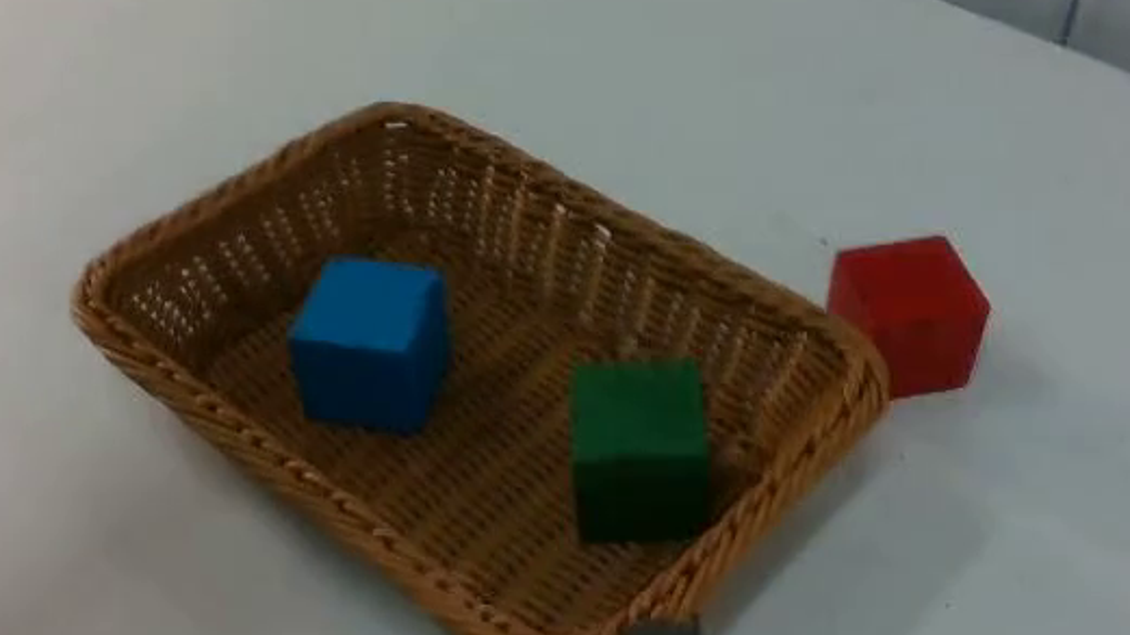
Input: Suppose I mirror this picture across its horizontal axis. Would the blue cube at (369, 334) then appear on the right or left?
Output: left
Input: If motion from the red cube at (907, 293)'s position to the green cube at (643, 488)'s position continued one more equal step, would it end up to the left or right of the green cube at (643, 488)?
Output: left
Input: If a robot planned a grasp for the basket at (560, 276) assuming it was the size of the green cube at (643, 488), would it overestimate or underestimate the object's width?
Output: underestimate
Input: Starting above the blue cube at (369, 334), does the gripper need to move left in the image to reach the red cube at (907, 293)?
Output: no
